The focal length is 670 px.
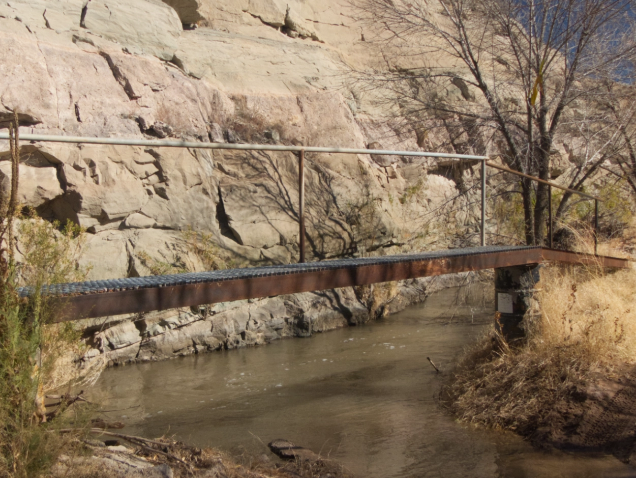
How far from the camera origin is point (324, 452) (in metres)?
7.04

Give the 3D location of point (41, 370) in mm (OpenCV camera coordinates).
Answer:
(-1504, 714, 3467)

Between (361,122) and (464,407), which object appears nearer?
(464,407)

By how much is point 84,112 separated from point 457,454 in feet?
31.1

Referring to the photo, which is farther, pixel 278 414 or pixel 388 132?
pixel 388 132

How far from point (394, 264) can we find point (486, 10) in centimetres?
712

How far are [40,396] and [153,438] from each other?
3922 mm

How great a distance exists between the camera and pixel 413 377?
1010 cm

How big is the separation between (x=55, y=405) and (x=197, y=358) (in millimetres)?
7671

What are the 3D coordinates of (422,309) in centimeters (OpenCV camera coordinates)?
(236, 162, 1541)

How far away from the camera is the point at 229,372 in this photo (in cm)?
1083

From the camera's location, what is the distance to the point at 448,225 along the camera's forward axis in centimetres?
1464

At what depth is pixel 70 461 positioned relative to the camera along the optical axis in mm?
3532

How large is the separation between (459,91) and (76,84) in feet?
37.7

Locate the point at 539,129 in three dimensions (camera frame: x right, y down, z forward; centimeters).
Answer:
(371, -182, 1188)

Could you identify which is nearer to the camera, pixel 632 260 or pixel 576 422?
pixel 576 422

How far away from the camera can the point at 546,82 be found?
512 inches

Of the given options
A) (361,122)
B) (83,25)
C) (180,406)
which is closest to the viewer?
(180,406)

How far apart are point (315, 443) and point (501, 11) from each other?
26.9 ft

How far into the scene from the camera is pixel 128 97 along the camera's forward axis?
1363 centimetres

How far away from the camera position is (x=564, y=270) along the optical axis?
1063 cm

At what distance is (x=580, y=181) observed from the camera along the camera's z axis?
12.2 m

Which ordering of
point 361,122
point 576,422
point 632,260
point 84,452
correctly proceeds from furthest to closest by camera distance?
1. point 361,122
2. point 632,260
3. point 576,422
4. point 84,452
